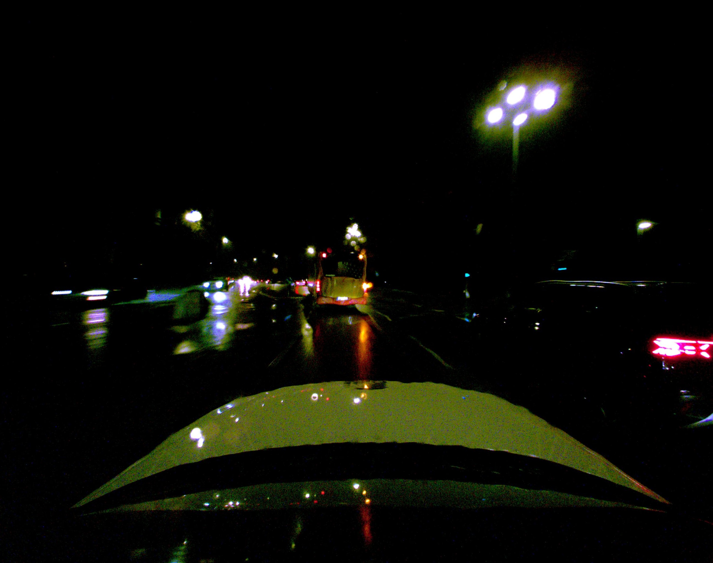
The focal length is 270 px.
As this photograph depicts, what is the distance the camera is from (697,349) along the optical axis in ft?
7.08

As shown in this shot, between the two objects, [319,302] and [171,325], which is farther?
[319,302]

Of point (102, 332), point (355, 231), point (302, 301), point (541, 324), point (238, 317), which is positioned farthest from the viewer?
point (355, 231)

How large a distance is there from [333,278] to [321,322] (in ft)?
7.03

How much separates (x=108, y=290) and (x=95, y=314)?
4.32 m

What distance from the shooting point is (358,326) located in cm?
1321

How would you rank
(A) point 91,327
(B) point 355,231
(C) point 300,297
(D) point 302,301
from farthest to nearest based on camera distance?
(B) point 355,231
(C) point 300,297
(D) point 302,301
(A) point 91,327

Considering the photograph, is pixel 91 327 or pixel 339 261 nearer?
pixel 91 327

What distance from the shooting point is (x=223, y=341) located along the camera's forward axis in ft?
21.3

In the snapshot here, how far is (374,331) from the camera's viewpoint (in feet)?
26.7

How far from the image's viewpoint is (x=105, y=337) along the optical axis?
6.49m

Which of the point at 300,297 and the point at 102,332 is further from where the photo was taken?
the point at 300,297

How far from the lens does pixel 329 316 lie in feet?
42.2

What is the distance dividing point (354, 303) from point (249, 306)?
5.81m

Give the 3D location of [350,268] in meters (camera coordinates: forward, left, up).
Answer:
(13.20, 0.55, 0.53)

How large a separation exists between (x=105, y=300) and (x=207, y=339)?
11623 mm

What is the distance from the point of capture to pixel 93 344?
19.4 feet

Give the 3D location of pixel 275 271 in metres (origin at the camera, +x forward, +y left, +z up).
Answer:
(21.66, 7.01, 0.65)

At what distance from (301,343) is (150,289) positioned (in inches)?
621

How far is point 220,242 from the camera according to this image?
3909 centimetres

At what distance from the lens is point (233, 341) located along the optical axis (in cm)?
658

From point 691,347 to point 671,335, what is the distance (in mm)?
144

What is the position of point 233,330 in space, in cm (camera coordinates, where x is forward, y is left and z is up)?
(783, 376, -146)
